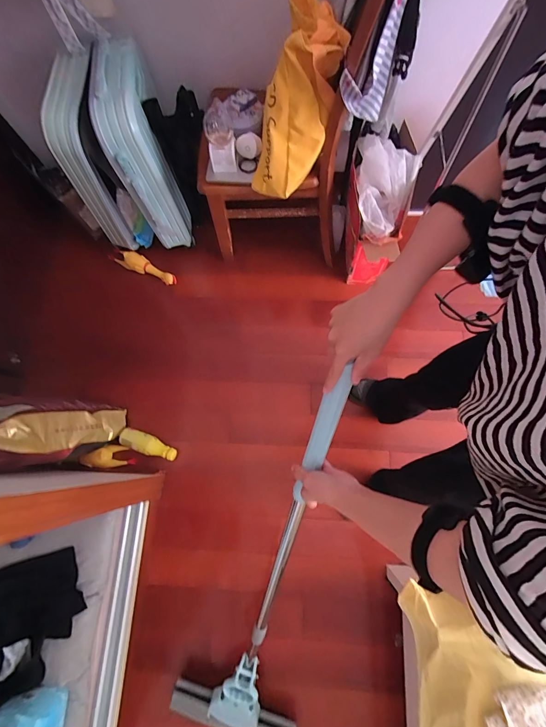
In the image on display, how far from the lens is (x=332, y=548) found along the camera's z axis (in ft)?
3.726

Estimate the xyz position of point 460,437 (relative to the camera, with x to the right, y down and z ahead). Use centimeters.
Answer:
(65.9, 25.9, 116.0)

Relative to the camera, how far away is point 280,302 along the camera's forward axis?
1465mm

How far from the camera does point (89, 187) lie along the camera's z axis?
1199mm

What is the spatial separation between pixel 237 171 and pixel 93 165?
0.488 meters

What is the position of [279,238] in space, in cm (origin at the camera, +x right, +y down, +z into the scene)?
(3.1, -55.3, 145.3)

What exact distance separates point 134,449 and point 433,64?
165.3cm

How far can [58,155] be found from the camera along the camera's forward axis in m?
1.092

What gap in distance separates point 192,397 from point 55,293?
73.2 centimetres

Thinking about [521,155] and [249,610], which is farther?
[249,610]

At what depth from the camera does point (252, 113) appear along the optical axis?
3.499 ft

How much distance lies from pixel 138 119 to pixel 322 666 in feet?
6.016

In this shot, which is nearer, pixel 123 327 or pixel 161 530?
pixel 161 530

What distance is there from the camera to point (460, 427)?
1.172 meters

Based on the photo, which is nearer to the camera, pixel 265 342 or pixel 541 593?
pixel 541 593

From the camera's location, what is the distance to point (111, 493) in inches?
35.01

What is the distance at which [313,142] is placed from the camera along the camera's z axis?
0.923m

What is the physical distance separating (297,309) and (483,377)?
1.136m

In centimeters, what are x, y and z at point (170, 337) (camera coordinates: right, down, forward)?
(-45.6, -12.1, 148.3)

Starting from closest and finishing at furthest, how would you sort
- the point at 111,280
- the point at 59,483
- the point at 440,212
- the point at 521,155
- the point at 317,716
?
the point at 521,155, the point at 440,212, the point at 59,483, the point at 317,716, the point at 111,280

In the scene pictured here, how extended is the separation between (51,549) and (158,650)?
19.43 inches

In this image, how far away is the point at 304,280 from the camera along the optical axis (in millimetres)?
1474

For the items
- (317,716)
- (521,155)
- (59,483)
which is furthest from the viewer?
(317,716)
